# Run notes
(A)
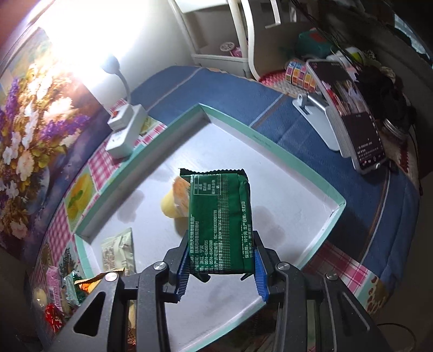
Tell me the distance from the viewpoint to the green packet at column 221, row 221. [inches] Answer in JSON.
{"result_in": 3.8}
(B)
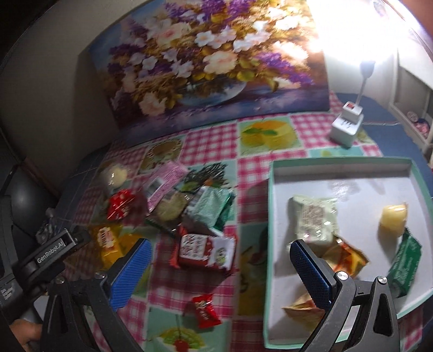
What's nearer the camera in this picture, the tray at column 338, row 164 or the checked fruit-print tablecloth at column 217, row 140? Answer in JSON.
{"result": "tray"}
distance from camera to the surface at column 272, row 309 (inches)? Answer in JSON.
{"result_in": 5.5}
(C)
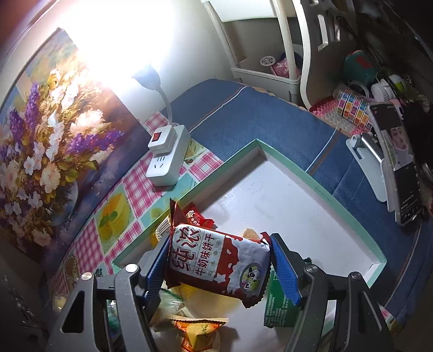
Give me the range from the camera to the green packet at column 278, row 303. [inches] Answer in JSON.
{"result_in": 4.8}
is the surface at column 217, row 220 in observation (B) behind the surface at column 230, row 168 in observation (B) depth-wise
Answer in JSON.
{"result": false}
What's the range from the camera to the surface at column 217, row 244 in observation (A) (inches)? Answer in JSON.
{"result_in": 3.6}
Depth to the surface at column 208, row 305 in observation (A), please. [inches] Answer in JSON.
{"result_in": 5.6}
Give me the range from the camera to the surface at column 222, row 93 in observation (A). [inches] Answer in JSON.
{"result_in": 10.4}
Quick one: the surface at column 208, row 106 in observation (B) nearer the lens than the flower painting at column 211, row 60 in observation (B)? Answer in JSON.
{"result": false}
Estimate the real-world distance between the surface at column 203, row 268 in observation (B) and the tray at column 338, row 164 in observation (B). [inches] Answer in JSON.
{"result_in": 9.3}
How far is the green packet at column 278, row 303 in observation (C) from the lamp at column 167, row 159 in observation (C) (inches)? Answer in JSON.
{"result_in": 9.6}
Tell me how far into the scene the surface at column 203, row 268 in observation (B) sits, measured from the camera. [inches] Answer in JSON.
{"result_in": 6.9}
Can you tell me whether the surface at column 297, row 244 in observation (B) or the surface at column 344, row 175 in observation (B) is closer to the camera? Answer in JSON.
{"result": "surface at column 297, row 244 in observation (B)"}
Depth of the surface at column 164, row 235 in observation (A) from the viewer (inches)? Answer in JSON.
{"result_in": 7.2}
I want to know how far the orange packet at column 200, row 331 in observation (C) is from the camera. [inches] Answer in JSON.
{"result_in": 4.8}
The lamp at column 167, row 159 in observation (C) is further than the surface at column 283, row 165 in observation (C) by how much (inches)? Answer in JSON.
{"result_in": 2.0}
